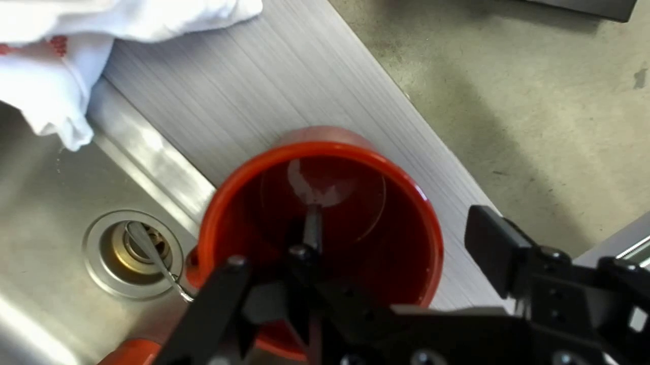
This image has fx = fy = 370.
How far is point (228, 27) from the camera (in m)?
0.19
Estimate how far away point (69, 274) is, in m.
0.43
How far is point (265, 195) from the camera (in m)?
0.20
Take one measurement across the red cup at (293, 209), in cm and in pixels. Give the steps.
True size ≈ 8.0 cm
Edge pixels: (210, 202), (437, 222)
Apparent size = sqrt((437 - 210)^2 + (222 - 202)^2) = 228 px
